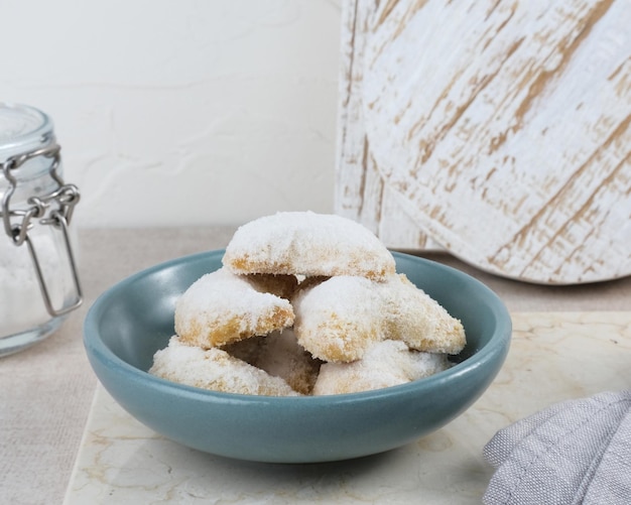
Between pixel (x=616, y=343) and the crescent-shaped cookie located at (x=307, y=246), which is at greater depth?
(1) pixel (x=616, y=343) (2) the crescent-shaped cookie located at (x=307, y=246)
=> (1)
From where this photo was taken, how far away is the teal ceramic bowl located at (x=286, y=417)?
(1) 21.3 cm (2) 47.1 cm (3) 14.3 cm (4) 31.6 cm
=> (2)
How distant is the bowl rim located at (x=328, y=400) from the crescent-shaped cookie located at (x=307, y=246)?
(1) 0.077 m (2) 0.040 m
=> (1)
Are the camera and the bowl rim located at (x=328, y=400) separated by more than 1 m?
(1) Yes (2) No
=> (2)
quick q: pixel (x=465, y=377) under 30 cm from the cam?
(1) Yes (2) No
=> (2)
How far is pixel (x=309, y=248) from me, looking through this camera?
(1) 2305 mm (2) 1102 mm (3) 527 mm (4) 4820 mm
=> (3)
